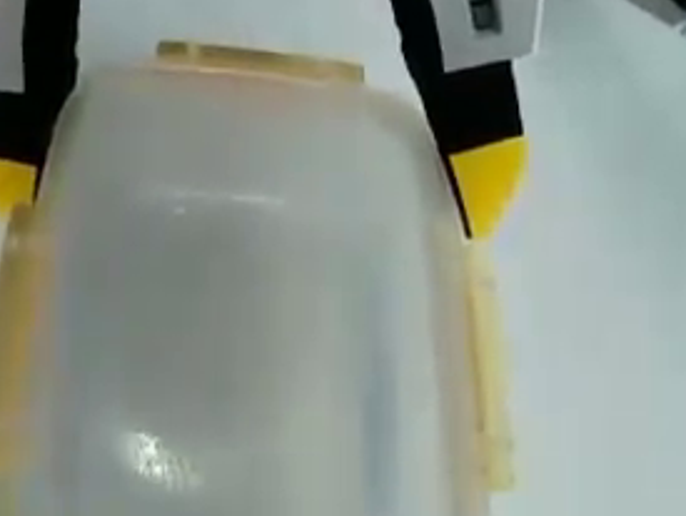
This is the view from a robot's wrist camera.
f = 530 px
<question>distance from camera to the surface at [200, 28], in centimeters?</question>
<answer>25.5 centimeters</answer>
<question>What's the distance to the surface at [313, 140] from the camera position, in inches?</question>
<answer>8.1 inches</answer>
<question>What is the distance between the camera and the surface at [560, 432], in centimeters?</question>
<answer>20.8 centimeters</answer>
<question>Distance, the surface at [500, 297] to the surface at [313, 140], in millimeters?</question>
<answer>104 millimeters</answer>
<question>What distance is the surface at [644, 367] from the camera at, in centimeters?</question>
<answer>24.4 centimeters</answer>
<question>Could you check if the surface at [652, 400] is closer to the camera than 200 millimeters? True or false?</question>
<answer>False</answer>
